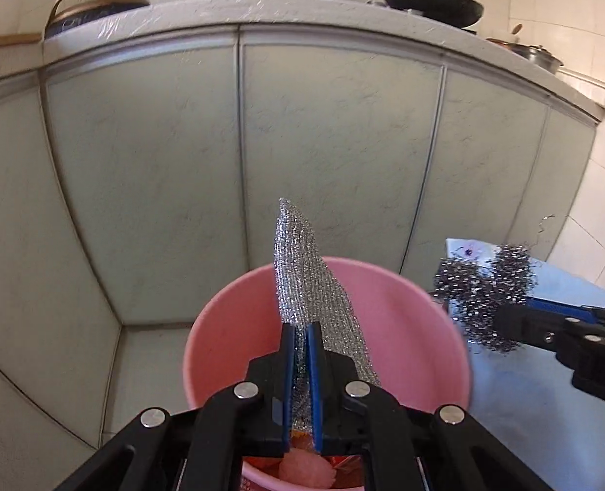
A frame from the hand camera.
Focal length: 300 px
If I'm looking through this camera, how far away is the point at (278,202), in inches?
It's about 23.7 inches away.
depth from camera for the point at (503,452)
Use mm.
The point at (503,452) sits about 46 millimeters away.
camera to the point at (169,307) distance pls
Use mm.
Its depth is about 707 millimeters.
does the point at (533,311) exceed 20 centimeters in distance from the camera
No.
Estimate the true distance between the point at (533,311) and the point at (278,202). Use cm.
I'd say 52.9 centimeters.
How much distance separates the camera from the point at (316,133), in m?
Maybe 0.532 meters.
